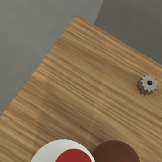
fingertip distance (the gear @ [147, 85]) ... 357 mm
